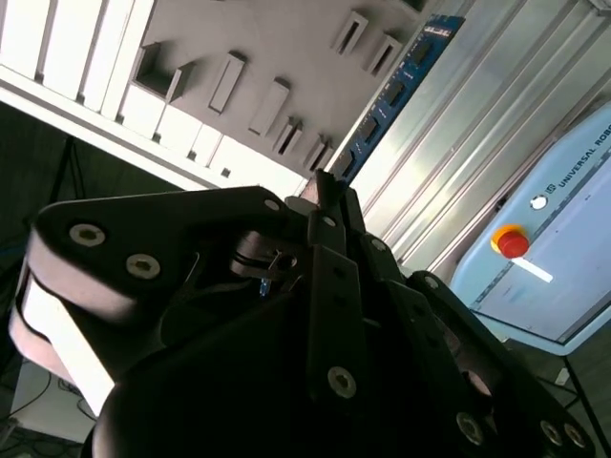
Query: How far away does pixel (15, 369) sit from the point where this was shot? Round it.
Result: 161 cm
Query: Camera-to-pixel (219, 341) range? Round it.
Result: 7 cm
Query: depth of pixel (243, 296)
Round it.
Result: 10 cm
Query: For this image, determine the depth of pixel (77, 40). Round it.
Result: 35 cm
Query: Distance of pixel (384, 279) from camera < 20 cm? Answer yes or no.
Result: Yes
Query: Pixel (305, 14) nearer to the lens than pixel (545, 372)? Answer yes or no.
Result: Yes
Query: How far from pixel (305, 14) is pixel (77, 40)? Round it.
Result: 21 cm
